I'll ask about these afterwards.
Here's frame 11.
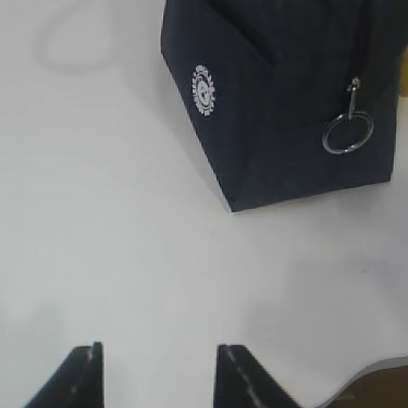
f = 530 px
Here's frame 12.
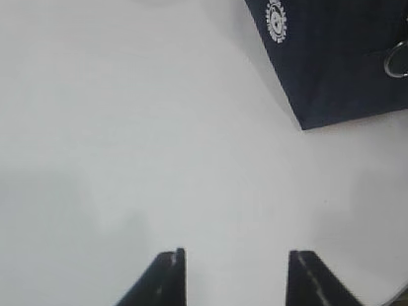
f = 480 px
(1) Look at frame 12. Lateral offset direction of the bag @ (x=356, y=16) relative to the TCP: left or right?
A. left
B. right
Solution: B.
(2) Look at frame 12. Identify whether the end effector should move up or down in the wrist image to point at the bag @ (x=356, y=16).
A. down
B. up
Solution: B.
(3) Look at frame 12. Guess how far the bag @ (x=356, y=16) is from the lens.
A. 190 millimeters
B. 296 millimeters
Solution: B.
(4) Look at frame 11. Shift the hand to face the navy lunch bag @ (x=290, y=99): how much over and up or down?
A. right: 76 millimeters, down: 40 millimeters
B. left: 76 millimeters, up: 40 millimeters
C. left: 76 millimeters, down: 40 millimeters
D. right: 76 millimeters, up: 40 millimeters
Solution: D.
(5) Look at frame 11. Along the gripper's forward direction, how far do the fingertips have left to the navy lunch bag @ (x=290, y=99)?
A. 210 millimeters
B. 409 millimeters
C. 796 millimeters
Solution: A.
